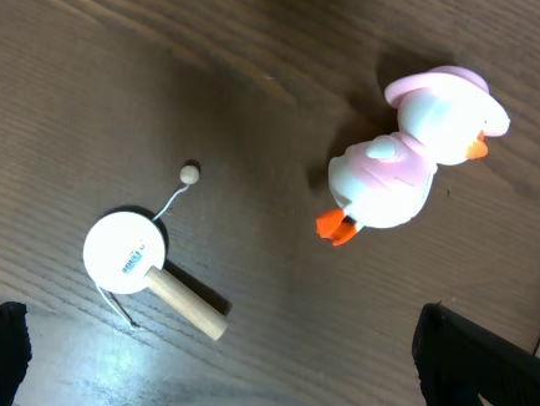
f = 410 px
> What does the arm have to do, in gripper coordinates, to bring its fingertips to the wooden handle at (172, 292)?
2.6 cm to the left, then 9.6 cm down, then 12.1 cm forward
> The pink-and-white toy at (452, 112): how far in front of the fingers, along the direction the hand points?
14.1 cm
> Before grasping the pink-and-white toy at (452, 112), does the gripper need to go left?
No
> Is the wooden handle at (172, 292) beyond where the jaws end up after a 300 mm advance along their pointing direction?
No
